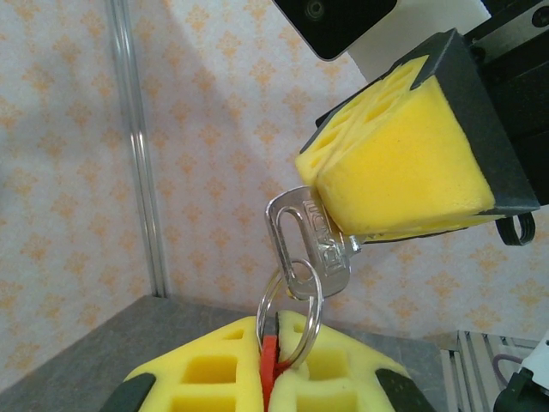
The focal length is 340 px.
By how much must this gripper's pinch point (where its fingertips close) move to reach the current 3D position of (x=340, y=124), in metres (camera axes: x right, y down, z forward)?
(0.022, -0.063, 0.021)

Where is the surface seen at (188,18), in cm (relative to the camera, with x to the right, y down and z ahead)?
(-17.7, -40.6, 72.3)

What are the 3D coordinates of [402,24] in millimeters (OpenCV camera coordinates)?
(53, -74, 135)

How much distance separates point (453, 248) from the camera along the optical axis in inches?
24.96

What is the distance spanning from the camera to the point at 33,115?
2.030ft

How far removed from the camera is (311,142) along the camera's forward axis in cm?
11.5

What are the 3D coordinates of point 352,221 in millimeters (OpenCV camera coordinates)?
(19, 3, 77)

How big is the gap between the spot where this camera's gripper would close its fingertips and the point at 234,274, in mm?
764

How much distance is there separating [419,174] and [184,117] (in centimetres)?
77.2

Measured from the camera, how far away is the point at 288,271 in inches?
2.83

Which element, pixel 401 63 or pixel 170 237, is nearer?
pixel 401 63

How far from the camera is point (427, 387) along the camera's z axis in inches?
21.00

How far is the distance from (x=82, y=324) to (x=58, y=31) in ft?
1.986

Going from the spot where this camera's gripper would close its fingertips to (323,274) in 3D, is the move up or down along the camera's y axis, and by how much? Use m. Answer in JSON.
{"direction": "up", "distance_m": 0.019}

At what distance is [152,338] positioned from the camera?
699 mm

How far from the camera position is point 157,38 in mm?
761

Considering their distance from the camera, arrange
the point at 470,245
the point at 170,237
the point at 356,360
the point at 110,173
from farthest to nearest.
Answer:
the point at 170,237
the point at 110,173
the point at 470,245
the point at 356,360

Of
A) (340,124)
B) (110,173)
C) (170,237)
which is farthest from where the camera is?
(170,237)

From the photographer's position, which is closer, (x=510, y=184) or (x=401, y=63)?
(x=510, y=184)

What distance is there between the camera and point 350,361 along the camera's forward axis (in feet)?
0.224

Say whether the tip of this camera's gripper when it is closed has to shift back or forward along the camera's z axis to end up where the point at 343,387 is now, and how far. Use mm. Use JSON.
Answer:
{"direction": "back", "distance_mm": 35}

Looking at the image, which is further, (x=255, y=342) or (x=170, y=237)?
(x=170, y=237)

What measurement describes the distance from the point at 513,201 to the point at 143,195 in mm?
861

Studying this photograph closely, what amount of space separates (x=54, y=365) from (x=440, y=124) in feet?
2.573

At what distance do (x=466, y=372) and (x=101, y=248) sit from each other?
766 millimetres

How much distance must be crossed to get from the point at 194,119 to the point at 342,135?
28.80 inches

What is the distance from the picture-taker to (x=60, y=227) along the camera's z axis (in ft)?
2.216
